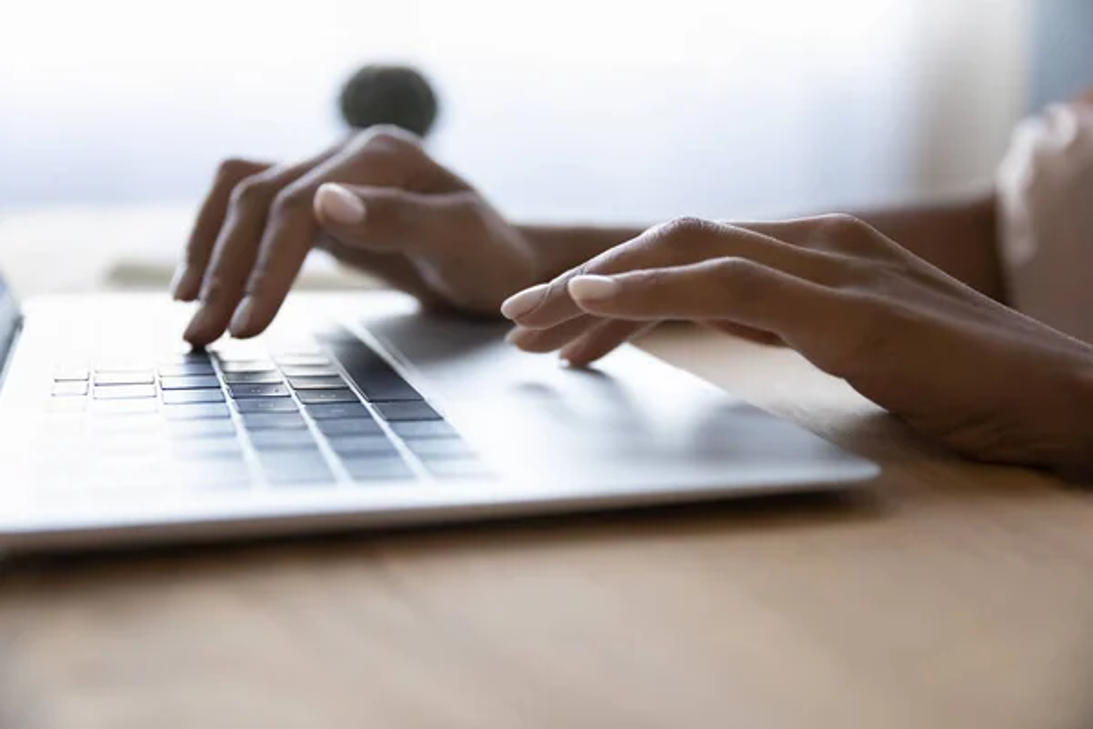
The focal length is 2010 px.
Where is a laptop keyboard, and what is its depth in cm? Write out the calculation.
Position in the image: (259, 418)
Opposite edges: (51, 407), (470, 447)
Apparent size = √((470 - 51)² + (447 - 407)²) = 421 px
Physical size ≈ 15.0 cm
Distance = focal length · physical size / apparent size = 2010 · 15.0 / 421 = 71.6 cm
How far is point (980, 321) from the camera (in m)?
0.756
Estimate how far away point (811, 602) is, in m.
0.596
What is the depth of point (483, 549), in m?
0.626
